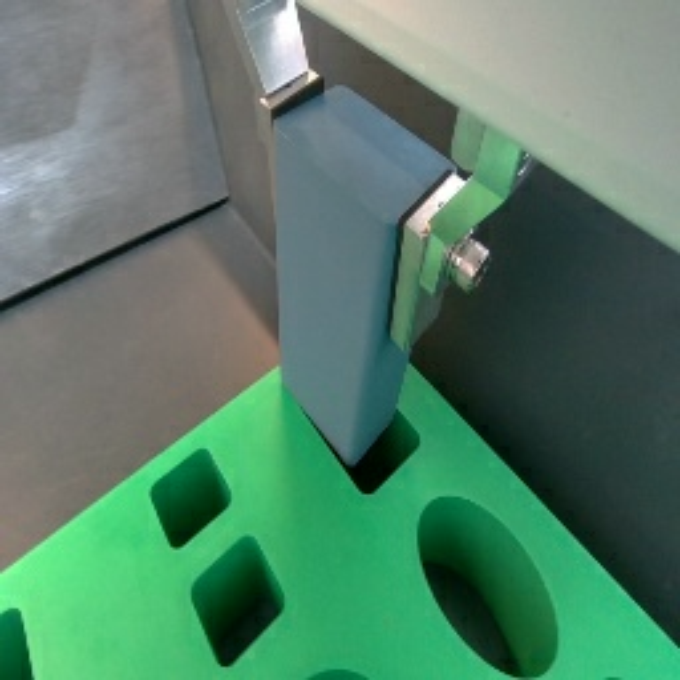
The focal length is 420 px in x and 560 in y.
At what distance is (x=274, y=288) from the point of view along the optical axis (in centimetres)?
31.6

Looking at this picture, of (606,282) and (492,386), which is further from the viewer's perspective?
(492,386)

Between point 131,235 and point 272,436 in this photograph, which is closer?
point 272,436

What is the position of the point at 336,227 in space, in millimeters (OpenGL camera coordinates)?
(1, 25, -124)

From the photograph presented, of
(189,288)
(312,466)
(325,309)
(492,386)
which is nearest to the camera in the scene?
(325,309)

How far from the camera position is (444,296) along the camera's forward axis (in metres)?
0.212

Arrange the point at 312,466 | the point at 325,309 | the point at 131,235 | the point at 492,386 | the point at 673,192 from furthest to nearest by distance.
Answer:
1. the point at 131,235
2. the point at 492,386
3. the point at 312,466
4. the point at 325,309
5. the point at 673,192

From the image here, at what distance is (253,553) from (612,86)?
162 mm

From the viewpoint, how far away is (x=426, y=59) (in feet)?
0.260

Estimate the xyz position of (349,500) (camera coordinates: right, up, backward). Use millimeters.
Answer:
(7, -50, -170)

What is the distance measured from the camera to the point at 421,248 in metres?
0.110

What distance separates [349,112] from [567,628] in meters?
0.151

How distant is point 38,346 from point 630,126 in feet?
1.094

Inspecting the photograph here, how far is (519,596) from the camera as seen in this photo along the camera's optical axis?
16.7cm

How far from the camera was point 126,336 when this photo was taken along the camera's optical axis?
0.949ft

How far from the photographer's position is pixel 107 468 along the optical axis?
0.766ft

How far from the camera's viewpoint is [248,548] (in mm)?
167

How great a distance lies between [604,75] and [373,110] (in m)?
0.079

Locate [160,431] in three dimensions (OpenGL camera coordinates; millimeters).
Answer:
(-103, -41, -247)

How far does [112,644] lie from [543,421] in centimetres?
18.3

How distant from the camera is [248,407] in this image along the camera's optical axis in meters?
0.195

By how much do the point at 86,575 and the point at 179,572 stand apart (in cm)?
3.5

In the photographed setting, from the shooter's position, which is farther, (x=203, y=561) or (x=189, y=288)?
(x=189, y=288)
